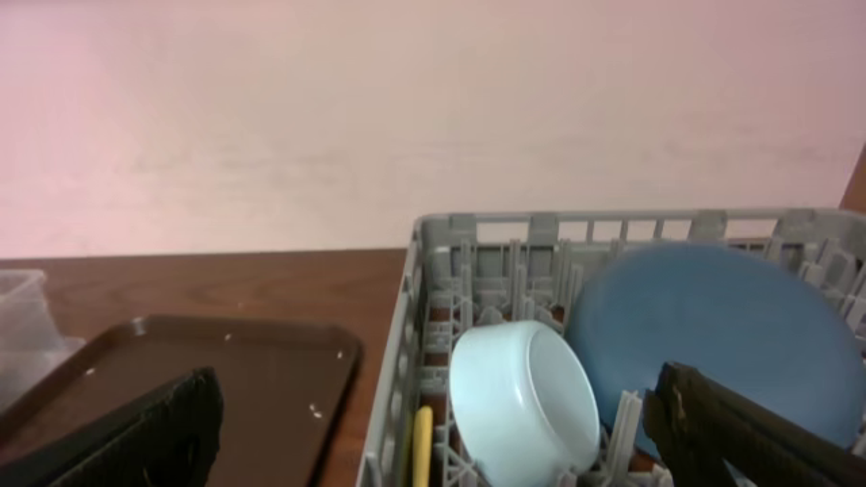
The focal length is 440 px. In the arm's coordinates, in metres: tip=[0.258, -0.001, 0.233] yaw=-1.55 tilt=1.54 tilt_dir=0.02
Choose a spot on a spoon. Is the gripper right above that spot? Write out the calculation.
Spoon: pixel (422, 447)
Where the gripper would land: below the picture
Offset right in the picture ≈ -0.022 m
Offset up in the picture ≈ 0.152 m
Picture right, in the arm's axes = (cos(yaw), sin(yaw)) = (cos(-1.55), sin(-1.55)) = (0.021, -1.000)
Picture up, in the arm's axes = (-sin(yaw), cos(yaw)) = (1.000, 0.021)
Move = offset right × picture right + offset up × picture up = -0.022 × (0.021, -1.000) + 0.152 × (1.000, 0.021) = (0.152, 0.025) m
Target = tip + move = (0.258, -0.001) + (0.152, 0.025) = (0.410, 0.024) m
Length of the move = √(0.152² + 0.025²) = 0.154 m
Lined up (within 0.02 m)? 0.154 ≥ 0.02, so no
